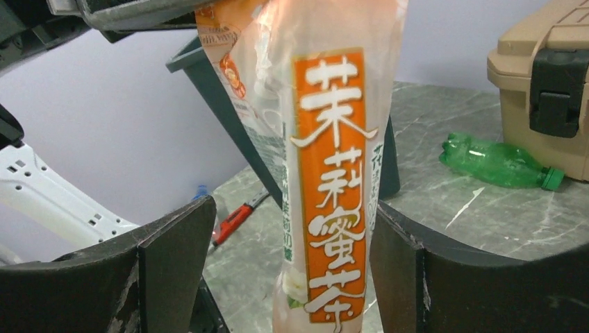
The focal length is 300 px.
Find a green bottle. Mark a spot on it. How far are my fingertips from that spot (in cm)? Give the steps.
Where the fingertips would meet: pixel (288, 203), depth: about 14.9 cm
Green bottle: pixel (496, 162), depth: about 44.8 cm
Ahead = object depth - fingertip depth = 44.8 - 14.9 = 29.9 cm
Right of the fingertips: about 30.0 cm
Down from the fingertips: about -2.2 cm
Total distance = sqrt(ahead^2 + right^2 + down^2) = sqrt(29.9^2 + 30.0^2 + (-2.2)^2) = 42.4 cm
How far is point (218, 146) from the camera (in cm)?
77.1
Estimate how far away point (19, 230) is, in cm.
60.5
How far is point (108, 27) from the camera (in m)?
0.108
